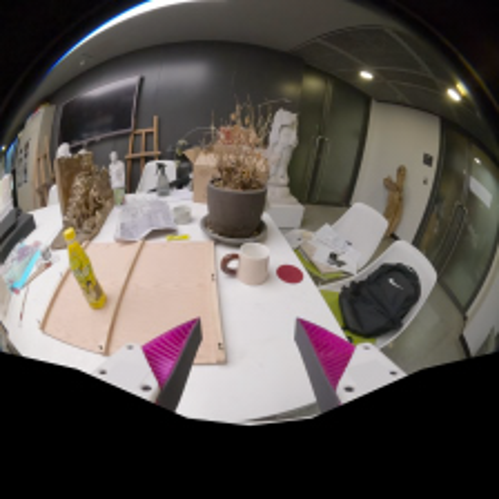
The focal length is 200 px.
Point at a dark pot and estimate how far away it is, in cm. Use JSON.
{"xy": [230, 214], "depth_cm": 66.8}
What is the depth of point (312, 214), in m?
3.177
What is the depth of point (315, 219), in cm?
304.5
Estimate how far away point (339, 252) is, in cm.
127.7
